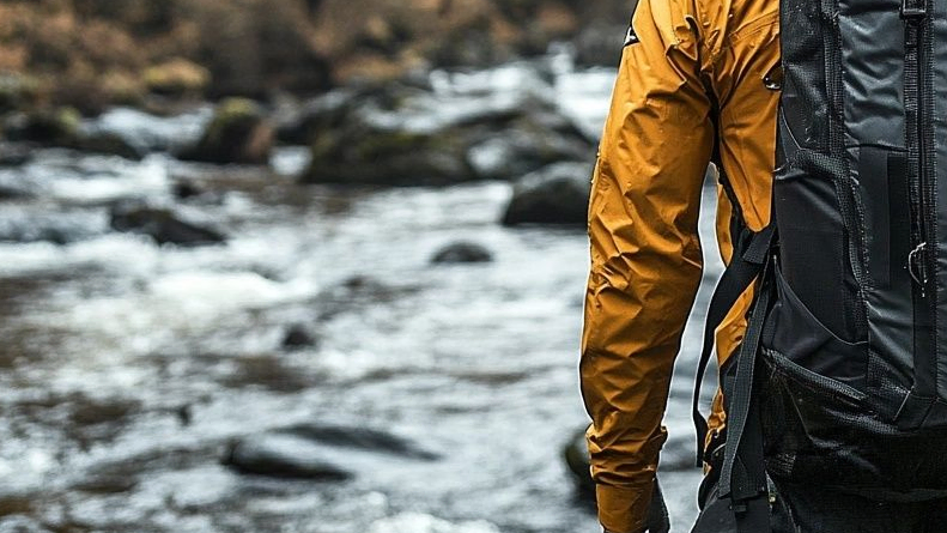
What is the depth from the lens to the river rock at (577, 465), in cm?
744.9
